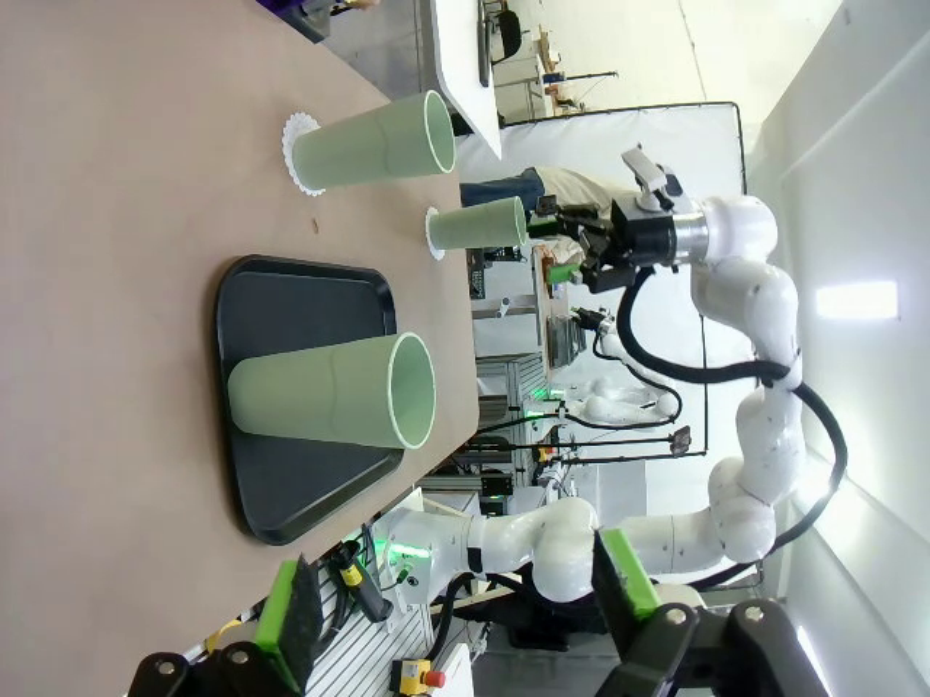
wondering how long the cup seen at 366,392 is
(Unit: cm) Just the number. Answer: 16.8
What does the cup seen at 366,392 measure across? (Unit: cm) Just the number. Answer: 7.1
